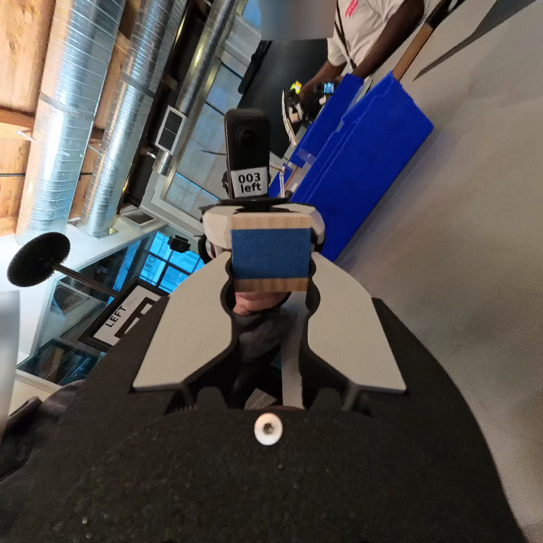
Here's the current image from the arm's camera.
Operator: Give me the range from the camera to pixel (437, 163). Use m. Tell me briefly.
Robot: It's roughly 0.29 m from the lens.
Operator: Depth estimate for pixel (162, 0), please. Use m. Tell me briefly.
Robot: I'd say 2.36 m.
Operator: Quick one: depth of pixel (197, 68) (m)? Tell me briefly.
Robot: I'd estimate 3.61 m.
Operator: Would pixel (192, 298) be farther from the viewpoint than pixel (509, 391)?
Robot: no
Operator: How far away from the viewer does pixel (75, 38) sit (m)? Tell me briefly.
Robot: 1.92 m or so.
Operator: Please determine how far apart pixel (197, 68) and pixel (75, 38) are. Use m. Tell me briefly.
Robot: Close to 2.16 m.
